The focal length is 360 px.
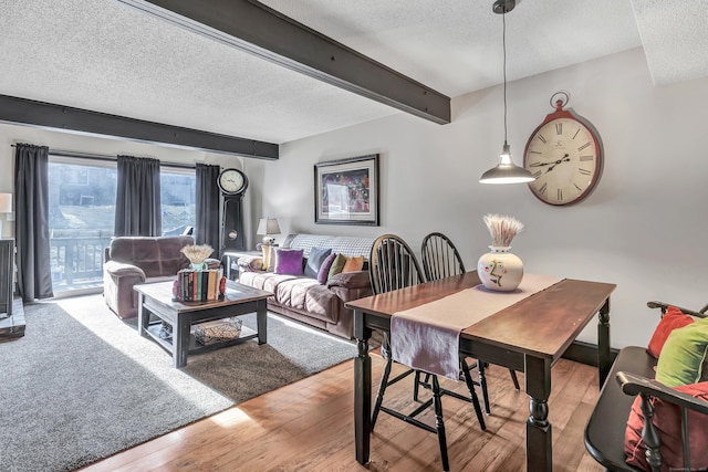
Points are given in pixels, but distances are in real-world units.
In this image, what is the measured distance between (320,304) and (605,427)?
255cm

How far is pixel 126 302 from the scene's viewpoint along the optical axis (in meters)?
3.87

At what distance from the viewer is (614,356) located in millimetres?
2730

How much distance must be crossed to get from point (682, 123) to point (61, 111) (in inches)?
215

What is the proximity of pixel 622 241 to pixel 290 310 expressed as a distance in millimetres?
3088

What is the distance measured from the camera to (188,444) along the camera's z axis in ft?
6.09

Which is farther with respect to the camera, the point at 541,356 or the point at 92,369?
the point at 92,369

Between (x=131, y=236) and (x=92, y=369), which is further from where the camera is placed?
(x=131, y=236)

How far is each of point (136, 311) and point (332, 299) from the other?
2.25m

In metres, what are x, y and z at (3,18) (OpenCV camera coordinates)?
(-2.11, -1.31, 2.16)

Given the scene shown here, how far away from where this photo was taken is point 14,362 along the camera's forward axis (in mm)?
2807

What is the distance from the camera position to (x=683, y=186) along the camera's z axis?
7.99ft

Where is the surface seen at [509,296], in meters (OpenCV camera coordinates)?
(0.80, 0.31, 1.85)

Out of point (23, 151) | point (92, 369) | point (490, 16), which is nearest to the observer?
point (490, 16)

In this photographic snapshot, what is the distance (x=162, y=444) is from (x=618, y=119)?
3.64 metres

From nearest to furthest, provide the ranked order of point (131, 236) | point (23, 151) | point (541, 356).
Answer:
point (541, 356) → point (23, 151) → point (131, 236)

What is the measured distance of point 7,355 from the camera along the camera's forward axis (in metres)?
2.93

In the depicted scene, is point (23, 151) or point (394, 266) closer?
point (394, 266)

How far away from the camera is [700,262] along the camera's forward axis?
2.39 meters

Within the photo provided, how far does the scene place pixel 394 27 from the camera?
229cm

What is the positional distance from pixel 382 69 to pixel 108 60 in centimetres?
207

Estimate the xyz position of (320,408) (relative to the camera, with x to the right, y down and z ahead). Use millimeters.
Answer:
(-209, 1068, 2219)

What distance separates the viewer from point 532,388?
44.6 inches
